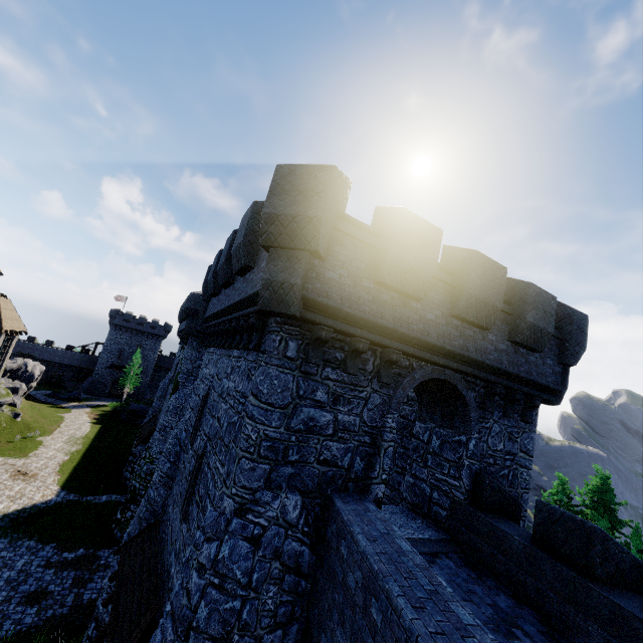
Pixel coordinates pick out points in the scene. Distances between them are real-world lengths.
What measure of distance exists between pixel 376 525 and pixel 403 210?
6.48 metres

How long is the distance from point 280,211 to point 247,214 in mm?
2720

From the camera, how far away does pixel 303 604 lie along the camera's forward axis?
6418 mm

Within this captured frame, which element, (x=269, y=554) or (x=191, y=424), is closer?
(x=269, y=554)

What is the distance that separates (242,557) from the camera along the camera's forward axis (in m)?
5.81

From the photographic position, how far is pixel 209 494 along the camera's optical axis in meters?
7.66

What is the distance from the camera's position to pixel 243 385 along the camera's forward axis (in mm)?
7887

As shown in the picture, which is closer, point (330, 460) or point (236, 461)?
point (236, 461)

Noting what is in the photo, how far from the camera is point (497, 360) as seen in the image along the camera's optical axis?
9328mm

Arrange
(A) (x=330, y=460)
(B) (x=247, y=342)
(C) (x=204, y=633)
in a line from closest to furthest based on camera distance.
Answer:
(C) (x=204, y=633) < (A) (x=330, y=460) < (B) (x=247, y=342)

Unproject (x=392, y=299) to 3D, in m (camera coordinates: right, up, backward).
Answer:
(1.69, 0.52, -7.68)

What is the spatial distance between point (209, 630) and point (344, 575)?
2462 mm

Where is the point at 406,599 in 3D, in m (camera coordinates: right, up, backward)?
(1.03, -3.36, -3.88)

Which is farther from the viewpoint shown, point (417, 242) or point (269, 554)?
point (417, 242)

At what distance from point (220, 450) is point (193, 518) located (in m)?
2.07

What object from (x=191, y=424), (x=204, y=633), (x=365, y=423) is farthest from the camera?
(x=191, y=424)

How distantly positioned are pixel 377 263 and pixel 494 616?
7.14m

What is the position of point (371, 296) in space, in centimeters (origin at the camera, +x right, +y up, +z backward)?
(115, 57, -740)

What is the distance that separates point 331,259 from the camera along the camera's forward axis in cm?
697

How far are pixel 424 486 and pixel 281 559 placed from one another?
5681mm

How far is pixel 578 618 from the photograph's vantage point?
5.58 meters

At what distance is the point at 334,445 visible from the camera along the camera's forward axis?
7.29 metres

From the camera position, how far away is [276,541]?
20.0ft
